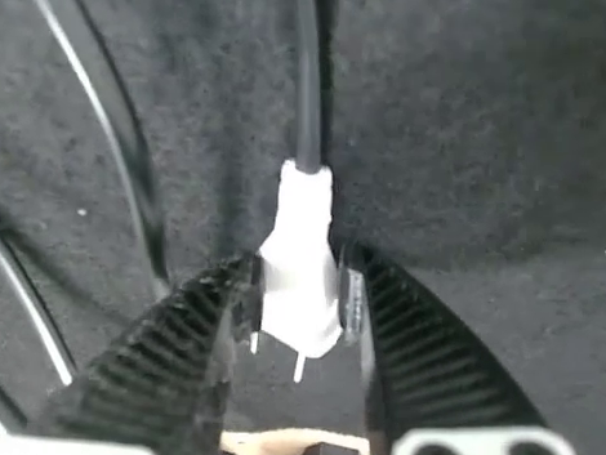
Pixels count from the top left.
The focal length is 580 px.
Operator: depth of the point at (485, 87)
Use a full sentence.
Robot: The camera is separated from the point at (485, 87) by 9 cm.
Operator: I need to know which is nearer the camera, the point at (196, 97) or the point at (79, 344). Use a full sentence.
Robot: Of the point at (196, 97) and the point at (79, 344), the one in front from the camera's view is the point at (196, 97).
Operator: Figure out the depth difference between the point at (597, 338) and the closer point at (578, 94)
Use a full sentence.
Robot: The camera's distance to the point at (597, 338) is greater than its distance to the point at (578, 94) by 4 cm.
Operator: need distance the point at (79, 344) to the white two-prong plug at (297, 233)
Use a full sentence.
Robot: The segment joining the point at (79, 344) and the white two-prong plug at (297, 233) has a length of 8 cm.
